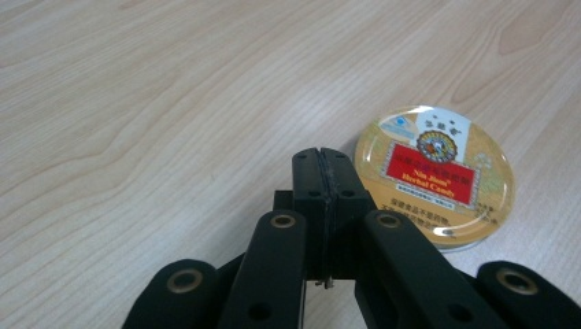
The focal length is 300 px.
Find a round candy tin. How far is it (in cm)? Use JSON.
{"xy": [432, 167], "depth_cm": 13.4}
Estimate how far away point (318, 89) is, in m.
0.18
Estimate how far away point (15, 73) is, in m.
0.19
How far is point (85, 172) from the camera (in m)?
0.16
